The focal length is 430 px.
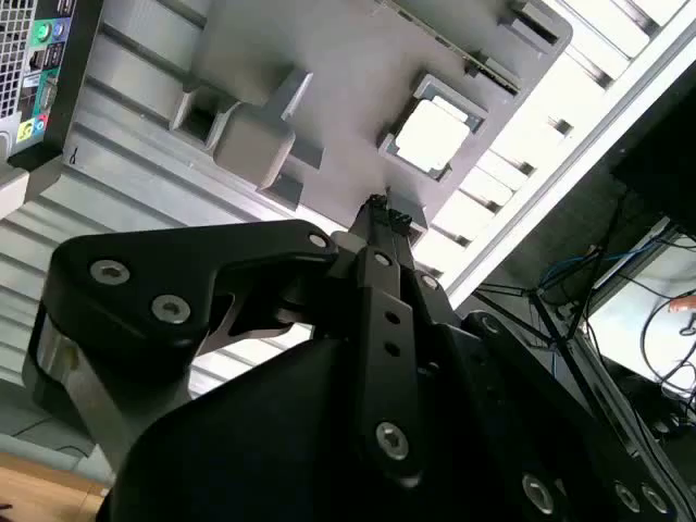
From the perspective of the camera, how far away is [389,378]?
0.076 m

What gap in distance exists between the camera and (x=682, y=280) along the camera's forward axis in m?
1.244

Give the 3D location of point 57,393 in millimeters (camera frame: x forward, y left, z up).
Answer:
(80, 54, -25)

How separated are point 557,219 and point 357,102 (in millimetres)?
1186

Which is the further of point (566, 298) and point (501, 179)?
point (566, 298)

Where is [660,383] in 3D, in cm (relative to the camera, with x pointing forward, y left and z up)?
(149.0, -109.9, -43.5)

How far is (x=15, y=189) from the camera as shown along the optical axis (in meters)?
0.288

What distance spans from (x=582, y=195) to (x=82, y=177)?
129.8cm

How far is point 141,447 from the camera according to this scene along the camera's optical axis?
0.181 ft

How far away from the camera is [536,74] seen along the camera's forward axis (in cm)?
30.0

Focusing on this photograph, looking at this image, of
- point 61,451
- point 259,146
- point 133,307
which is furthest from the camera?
point 61,451

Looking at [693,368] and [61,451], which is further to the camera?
[693,368]

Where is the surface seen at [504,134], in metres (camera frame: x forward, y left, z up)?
(0.330, -0.121, 0.096)

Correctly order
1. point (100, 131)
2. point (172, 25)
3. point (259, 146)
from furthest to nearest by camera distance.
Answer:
point (100, 131) → point (172, 25) → point (259, 146)

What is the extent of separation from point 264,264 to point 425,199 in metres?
0.275

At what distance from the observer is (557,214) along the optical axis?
1304 mm

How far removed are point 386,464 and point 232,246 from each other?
5.7 centimetres

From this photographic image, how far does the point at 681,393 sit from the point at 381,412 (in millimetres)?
1933

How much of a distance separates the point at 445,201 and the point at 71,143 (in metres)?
0.304

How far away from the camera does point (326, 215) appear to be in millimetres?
365

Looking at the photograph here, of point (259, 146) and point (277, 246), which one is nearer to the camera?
point (277, 246)

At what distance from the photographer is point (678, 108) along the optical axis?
1110 millimetres

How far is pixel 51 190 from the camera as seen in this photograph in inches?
14.30
